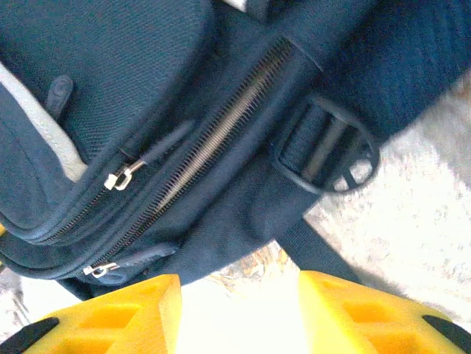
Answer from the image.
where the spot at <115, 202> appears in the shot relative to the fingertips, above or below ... above
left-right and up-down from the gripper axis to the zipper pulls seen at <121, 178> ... left: 2.2 inches, then up: 0.5 inches
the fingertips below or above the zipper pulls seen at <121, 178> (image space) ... below
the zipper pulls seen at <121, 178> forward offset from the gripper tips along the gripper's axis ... 2.0 inches
